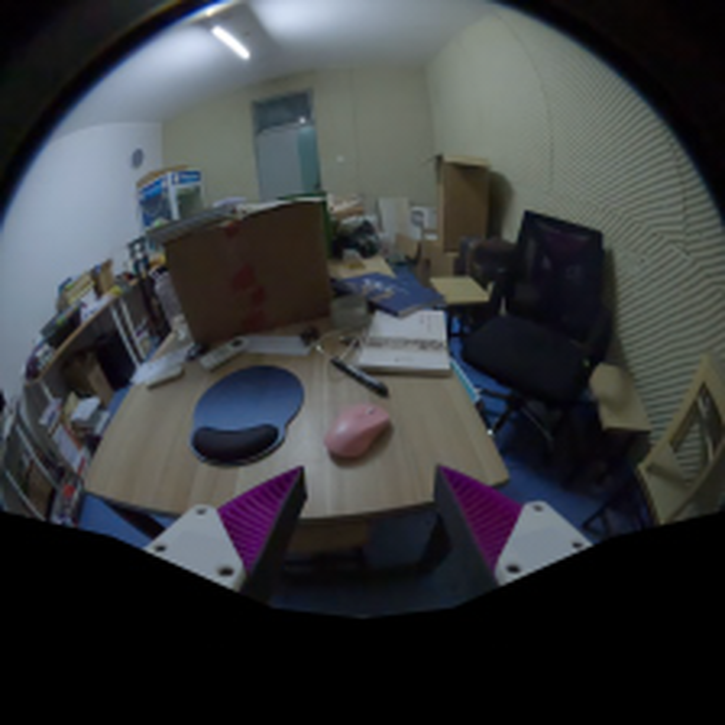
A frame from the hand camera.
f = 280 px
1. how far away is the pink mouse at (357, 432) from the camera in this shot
It's 15.1 in away.
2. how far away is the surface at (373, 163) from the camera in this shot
It's 119.6 in away.
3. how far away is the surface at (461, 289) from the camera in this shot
It's 63.1 in away.
